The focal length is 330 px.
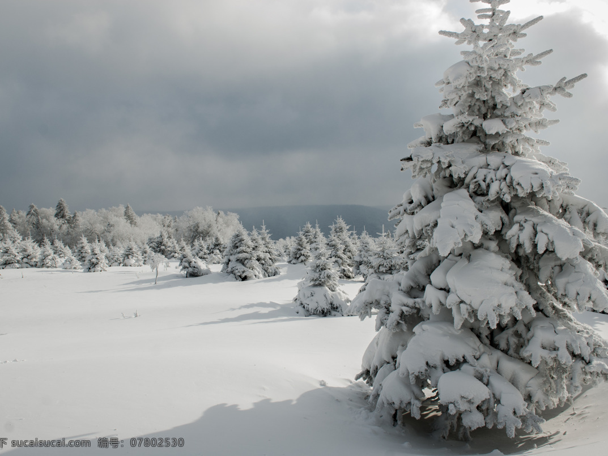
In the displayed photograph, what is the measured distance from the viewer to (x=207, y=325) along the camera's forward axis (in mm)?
16362

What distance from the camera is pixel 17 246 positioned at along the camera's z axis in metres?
46.8

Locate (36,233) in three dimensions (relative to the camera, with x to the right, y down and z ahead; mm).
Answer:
(-64539, 1419, 78458)

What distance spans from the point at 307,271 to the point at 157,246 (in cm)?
5108

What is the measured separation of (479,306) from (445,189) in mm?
2066

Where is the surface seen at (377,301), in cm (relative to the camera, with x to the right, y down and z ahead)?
(129, 130, 580)

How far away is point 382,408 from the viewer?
5291 millimetres

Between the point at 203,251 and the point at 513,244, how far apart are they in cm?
4507

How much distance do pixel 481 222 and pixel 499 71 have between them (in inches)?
99.9

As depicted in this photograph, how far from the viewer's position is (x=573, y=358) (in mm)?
4516

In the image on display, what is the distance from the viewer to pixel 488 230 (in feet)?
15.3

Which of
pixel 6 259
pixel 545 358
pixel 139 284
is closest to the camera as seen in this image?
pixel 545 358

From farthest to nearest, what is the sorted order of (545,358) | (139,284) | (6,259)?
(6,259)
(139,284)
(545,358)

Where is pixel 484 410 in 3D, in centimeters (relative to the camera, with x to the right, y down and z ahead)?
(239, 242, 440)

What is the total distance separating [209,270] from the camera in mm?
34380

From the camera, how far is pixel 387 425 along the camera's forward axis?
5300mm

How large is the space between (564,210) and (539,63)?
2.41 meters

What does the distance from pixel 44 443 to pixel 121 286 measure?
1135 inches

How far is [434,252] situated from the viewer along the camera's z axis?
576 cm

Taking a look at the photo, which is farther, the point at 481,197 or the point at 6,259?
the point at 6,259

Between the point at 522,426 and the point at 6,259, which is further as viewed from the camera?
the point at 6,259

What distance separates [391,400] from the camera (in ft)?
15.9

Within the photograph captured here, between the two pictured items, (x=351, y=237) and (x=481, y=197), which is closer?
(x=481, y=197)
